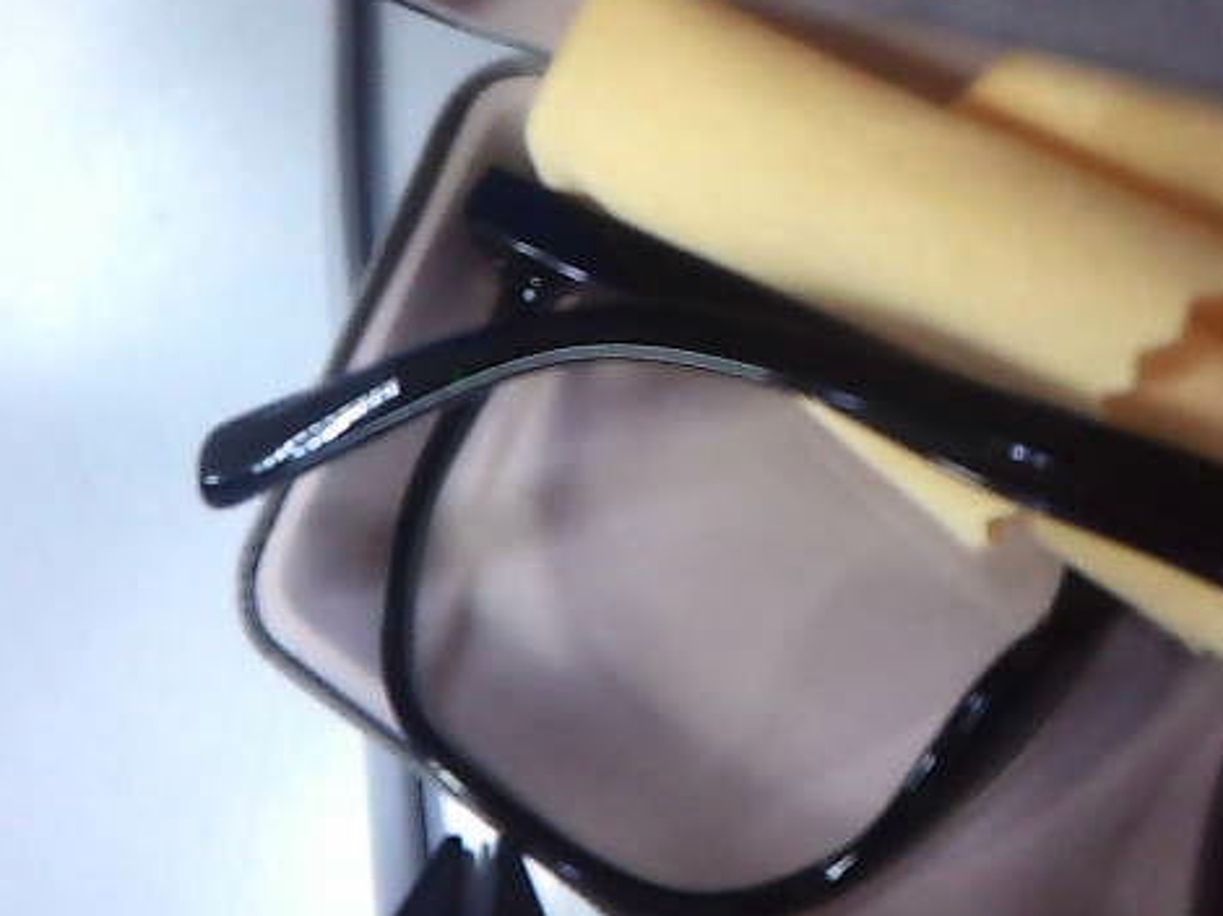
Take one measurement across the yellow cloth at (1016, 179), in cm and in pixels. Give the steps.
True size ≈ 2.1 cm
Opposite edges: (953, 361), (1058, 62)
Size in the image = √((1058 − 953)² + (361 − 62)²) = 317 px
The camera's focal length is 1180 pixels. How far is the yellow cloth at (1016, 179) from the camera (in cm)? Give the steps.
Distance = focal length × true size ÷ size in the image = 1180 × 2.1 ÷ 317 = 7.8 cm
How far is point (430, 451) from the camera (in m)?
0.13
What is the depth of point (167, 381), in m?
0.16
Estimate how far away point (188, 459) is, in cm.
15.5
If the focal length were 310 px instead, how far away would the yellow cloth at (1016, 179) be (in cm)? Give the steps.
Distance = focal length × true size ÷ size in the image = 310 × 2.1 ÷ 317 = 2.1 cm
